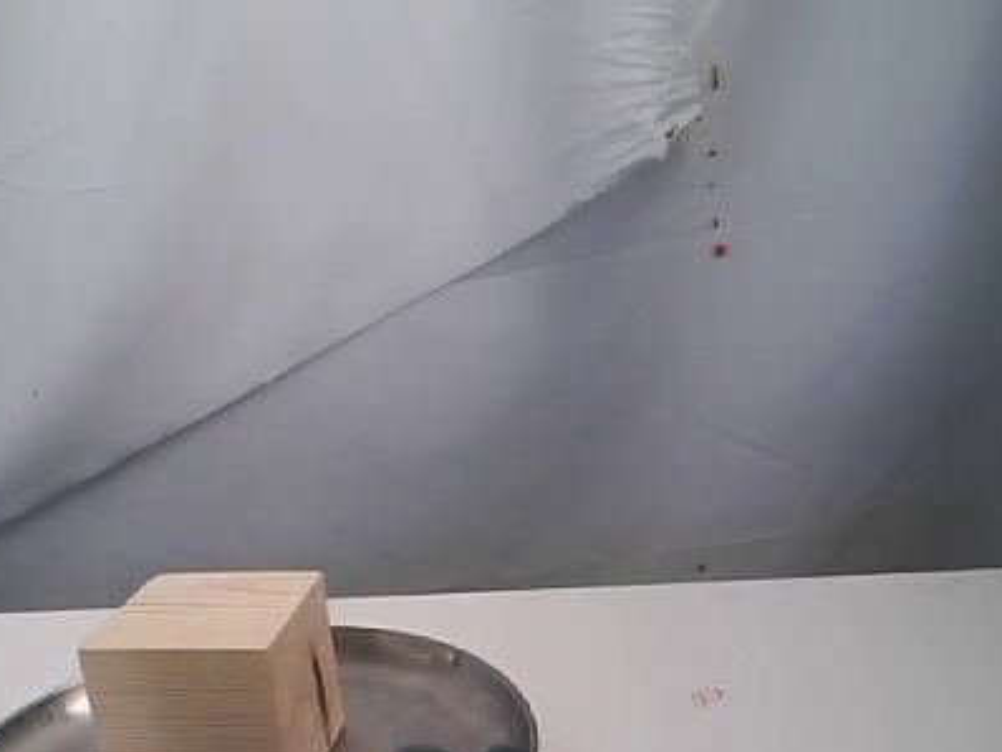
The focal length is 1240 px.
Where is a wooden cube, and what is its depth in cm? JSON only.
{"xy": [210, 680], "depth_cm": 48.8}
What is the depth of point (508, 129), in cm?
83.2
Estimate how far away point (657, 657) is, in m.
0.62
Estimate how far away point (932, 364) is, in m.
0.88
